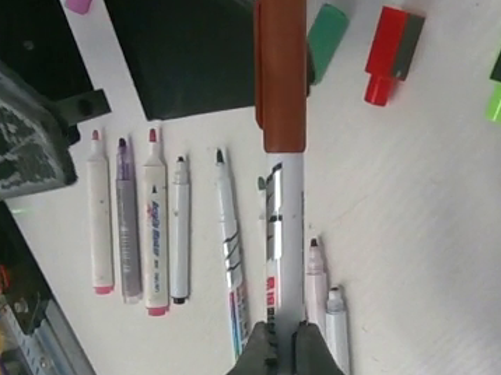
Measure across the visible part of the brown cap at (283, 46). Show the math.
Physical span ~ 1.3 cm
Opposite edges: (254, 46), (306, 47)
Span in the image = sqrt((306 - 254)**2 + (47 - 46)**2) = 52 px
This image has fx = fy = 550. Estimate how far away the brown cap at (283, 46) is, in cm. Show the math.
Depth = focal length * physical span / span in the image = 550 * 1.3 / 52 = 13.8 cm
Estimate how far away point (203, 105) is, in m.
0.176
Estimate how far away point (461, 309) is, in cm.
20.7
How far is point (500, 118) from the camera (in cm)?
17.6
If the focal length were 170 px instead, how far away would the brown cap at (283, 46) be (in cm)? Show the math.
Depth = focal length * physical span / span in the image = 170 * 1.3 / 52 = 4.2 cm
